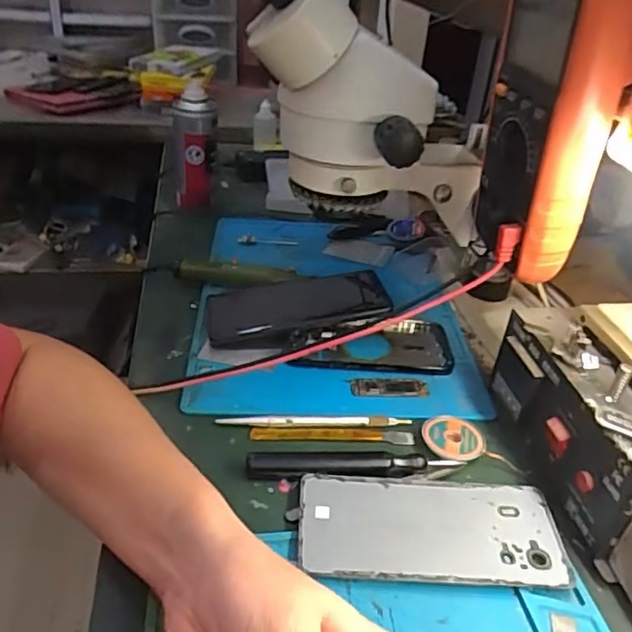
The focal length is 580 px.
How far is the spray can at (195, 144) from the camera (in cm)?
71.9
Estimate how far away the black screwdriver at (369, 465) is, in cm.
40.2
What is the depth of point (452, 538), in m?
0.365
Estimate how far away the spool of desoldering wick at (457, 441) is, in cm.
43.6
